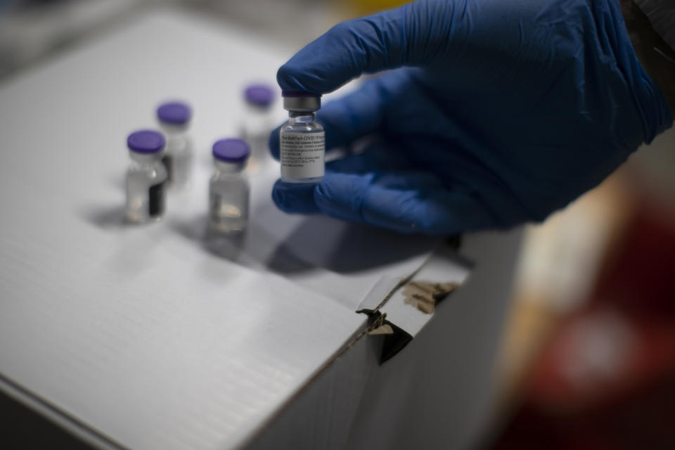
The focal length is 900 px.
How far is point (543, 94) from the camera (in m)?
0.34
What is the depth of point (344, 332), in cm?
31.0
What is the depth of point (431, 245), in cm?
35.7
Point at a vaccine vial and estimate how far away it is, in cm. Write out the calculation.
Position in the image: (229, 186)
Endpoints: (227, 232), (230, 139)
Size in pixels = √((230 - 227)² + (232 - 139)²) = 93 px
Physical size ≈ 3.7 cm
Distance from the camera = focal length × physical size / size in pixels = 900 × 3.7 / 93 = 35.8 cm
